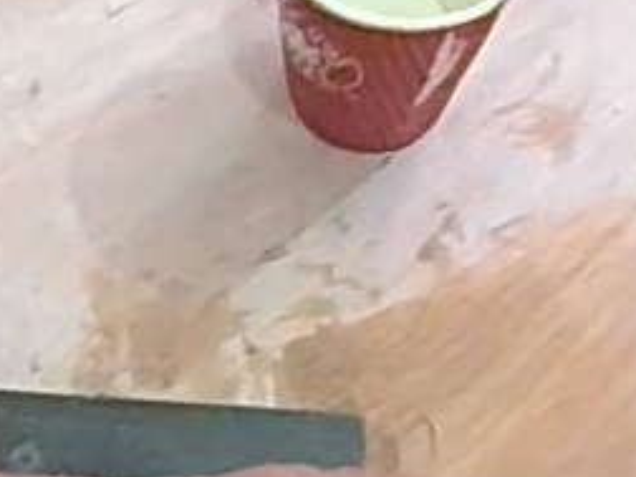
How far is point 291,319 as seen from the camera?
54.0 cm

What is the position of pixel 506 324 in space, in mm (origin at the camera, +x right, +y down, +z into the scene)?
(70, 32, 547)

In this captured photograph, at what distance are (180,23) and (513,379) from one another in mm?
194

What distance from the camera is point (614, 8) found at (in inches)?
23.68

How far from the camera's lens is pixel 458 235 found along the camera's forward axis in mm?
558

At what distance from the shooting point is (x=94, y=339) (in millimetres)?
535

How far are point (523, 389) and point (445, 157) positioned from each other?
9.6 centimetres

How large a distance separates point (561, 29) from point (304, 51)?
0.470ft

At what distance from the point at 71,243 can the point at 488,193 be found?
0.530ft

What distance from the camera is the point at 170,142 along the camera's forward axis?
565 millimetres

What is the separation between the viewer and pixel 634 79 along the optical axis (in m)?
0.590

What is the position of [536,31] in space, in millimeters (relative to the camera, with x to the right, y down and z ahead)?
(88, -84, 594)

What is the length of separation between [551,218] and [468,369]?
0.233 feet

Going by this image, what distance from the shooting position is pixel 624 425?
53.6cm

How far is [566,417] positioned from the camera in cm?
53.5

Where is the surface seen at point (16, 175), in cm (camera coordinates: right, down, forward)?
(-11.7, -2.5, 55.5)

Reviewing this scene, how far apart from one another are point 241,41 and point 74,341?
0.140 metres

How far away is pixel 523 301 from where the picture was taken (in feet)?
1.808
